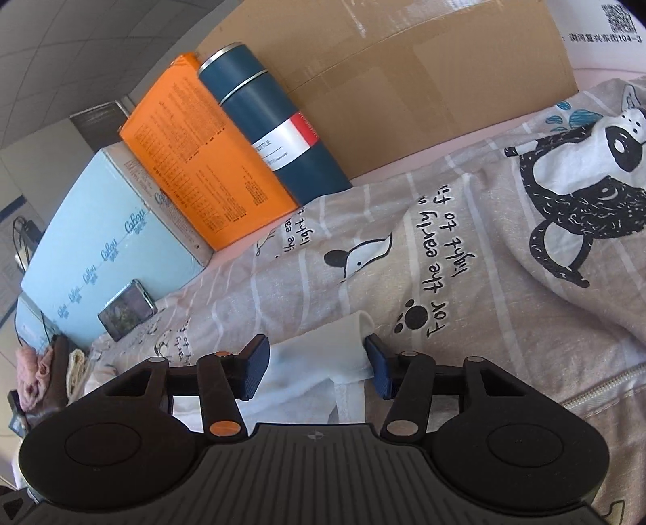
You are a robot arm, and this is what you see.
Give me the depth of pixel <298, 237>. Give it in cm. 30.1 centimeters
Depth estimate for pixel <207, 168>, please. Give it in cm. 41.0 centimeters
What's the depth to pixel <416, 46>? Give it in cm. 23.8 centimeters
